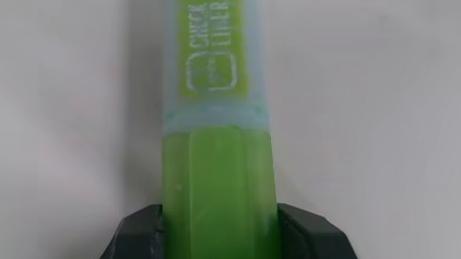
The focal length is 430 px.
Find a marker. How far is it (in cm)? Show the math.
Location: (220, 208)
Edges: (164, 107), (266, 102)
Apparent span = √((266 − 164)² + (107 − 102)²) = 102 px
Physical span ≈ 2.1 cm
Depth = focal length × physical span / apparent span = 430 × 2.1 / 102 = 8.9 cm
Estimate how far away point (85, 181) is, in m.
0.103
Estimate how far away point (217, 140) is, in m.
0.087
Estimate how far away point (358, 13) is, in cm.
11.3
